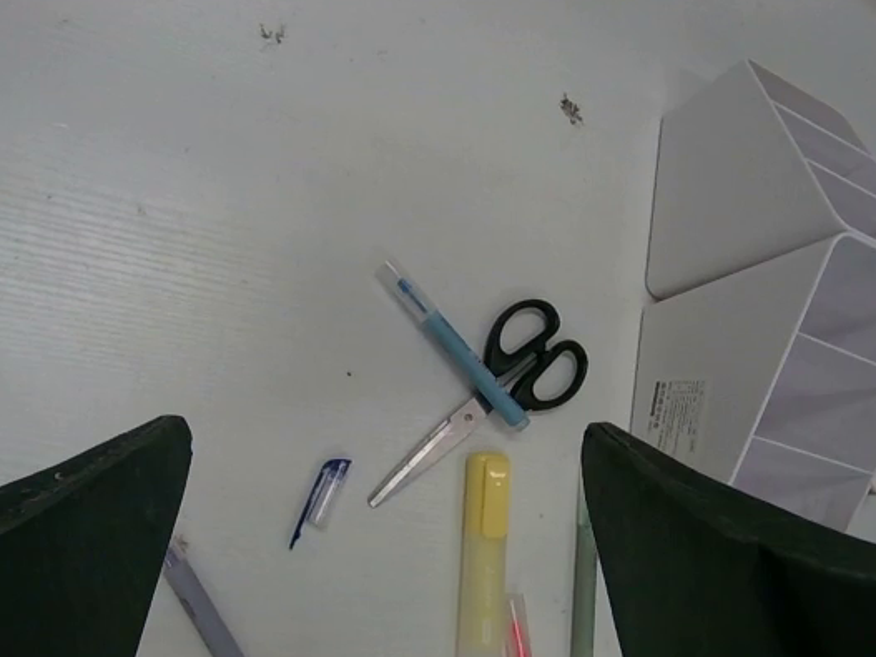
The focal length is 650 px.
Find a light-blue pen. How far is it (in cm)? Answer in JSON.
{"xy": [396, 280], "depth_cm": 35.8}
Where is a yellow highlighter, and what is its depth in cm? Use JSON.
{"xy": [481, 621], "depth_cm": 33.4}
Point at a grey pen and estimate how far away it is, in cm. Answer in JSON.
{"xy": [221, 646], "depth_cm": 28.8}
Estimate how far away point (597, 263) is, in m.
0.416
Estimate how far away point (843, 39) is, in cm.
56.7
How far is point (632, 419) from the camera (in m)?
0.402
